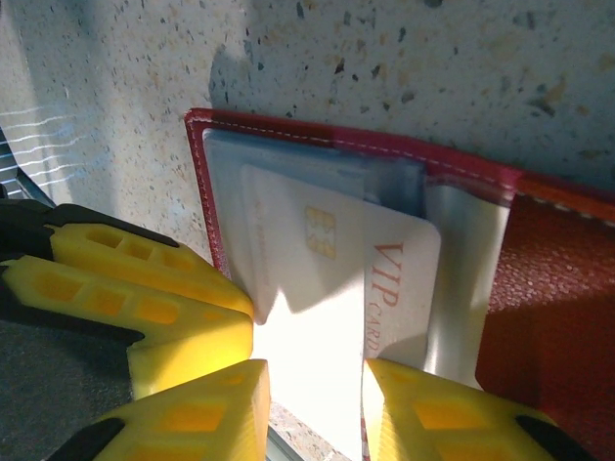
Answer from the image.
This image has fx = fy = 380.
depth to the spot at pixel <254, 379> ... 0.08 m
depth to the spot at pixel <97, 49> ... 0.17 m
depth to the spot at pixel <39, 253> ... 0.11 m
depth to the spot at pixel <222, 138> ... 0.11 m
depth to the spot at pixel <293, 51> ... 0.09 m
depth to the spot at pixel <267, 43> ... 0.09 m
